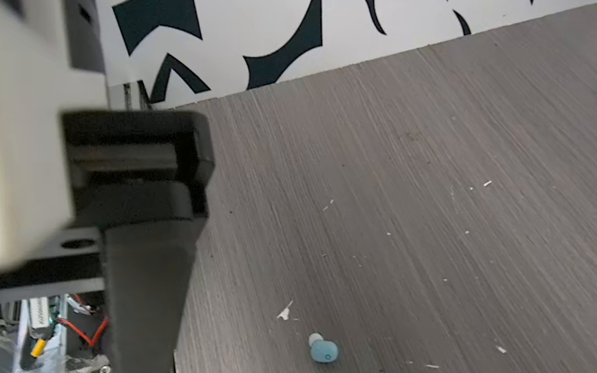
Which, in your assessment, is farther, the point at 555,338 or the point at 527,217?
the point at 527,217

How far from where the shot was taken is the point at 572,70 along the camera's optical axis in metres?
0.60

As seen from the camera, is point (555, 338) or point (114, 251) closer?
point (114, 251)

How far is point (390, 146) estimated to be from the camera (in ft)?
1.74

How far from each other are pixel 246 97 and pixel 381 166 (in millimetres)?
206

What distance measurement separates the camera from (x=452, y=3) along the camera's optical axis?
0.71m

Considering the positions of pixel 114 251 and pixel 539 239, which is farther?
pixel 539 239

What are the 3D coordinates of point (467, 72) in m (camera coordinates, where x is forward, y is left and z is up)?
(0.614, -0.212, 0.128)

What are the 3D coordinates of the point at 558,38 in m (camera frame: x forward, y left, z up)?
(0.650, -0.343, 0.175)

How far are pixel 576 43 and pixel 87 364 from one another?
2.214 feet

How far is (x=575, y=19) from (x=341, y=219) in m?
0.47

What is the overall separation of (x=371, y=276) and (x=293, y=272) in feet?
0.23

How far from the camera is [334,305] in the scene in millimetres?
394

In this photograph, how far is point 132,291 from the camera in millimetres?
105

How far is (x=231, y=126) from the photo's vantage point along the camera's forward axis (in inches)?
22.71

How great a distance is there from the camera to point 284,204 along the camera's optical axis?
0.48 meters

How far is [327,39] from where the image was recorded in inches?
27.09

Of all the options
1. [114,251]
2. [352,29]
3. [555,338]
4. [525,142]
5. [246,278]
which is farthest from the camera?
[352,29]

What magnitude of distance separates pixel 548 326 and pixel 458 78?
1.087 ft

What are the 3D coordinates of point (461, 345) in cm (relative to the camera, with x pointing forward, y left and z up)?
(35.9, -13.1, -12.1)

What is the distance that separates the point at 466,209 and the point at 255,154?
0.23 m

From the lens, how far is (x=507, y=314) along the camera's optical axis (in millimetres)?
375

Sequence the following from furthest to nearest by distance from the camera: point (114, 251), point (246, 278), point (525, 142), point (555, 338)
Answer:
point (525, 142) > point (246, 278) > point (555, 338) > point (114, 251)
